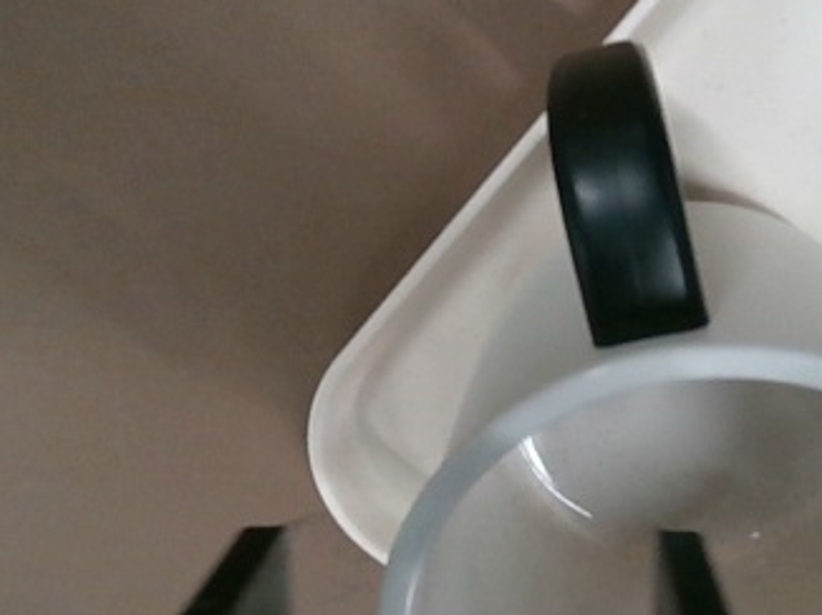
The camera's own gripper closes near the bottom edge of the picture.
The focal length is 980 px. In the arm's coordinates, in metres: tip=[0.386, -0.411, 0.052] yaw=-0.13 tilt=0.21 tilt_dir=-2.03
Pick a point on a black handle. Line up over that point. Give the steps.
Black handle: pixel (624, 192)
Where the gripper would land: (468, 608)
Offset right in the picture ≈ 0.024 m
Offset up in the picture ≈ 0.076 m
Picture right, in the arm's axes = (cos(yaw), sin(yaw)) = (cos(-0.13), sin(-0.13)) = (0.992, -0.130)
Picture up, in the arm's axes = (-sin(yaw), cos(yaw)) = (0.130, 0.992)
Move = offset right × picture right + offset up × picture up = 0.024 × (0.992, -0.130) + 0.076 × (0.130, 0.992) = (0.034, 0.072) m
New position = tip + move = (0.386, -0.411) + (0.034, 0.072) = (0.420, -0.339) m
Distance to move = √(0.034² + 0.072²) = 0.080 m
Lined up already (within 0.02 m)? 0.080 ≥ 0.02, so no
